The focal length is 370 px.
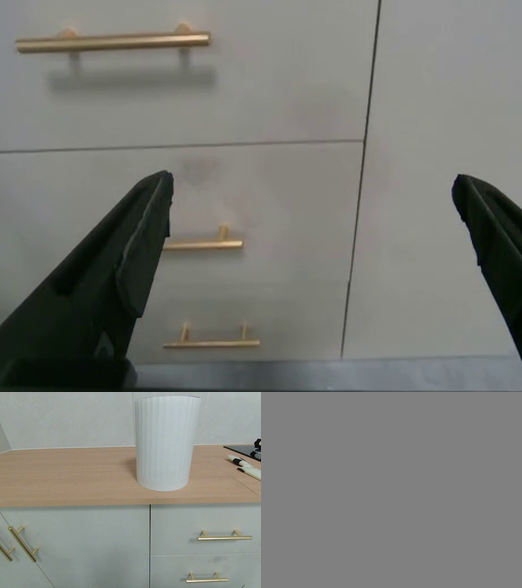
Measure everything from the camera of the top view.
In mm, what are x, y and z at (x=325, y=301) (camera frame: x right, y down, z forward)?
(93, 153, 541)

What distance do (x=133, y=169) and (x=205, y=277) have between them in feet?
0.612

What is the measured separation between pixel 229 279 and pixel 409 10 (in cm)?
37.6

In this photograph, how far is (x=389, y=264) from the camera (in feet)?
1.594

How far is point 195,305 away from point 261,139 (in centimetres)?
29.9

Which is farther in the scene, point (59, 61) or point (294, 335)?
point (294, 335)

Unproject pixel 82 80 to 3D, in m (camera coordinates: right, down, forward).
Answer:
(-0.149, -0.097, 0.322)

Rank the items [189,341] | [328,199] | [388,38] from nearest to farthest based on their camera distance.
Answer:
[388,38]
[328,199]
[189,341]

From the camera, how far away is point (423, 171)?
1.256 feet

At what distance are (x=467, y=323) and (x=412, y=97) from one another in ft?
1.461

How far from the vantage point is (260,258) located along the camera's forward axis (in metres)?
0.476

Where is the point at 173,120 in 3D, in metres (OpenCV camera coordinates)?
(-0.079, -0.069, 0.346)

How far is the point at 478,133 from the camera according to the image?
0.350m

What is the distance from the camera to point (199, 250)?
18.35 inches

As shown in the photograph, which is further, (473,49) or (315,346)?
(315,346)

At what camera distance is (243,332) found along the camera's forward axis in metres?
0.589

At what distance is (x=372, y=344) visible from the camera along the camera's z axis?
0.632 meters

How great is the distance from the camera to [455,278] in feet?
1.660

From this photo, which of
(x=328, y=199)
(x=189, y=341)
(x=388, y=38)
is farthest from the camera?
(x=189, y=341)

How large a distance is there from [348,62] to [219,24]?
10.9 centimetres

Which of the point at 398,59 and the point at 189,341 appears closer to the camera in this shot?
the point at 398,59

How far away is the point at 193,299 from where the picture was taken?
53.9 cm

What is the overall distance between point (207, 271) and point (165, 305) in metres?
0.104
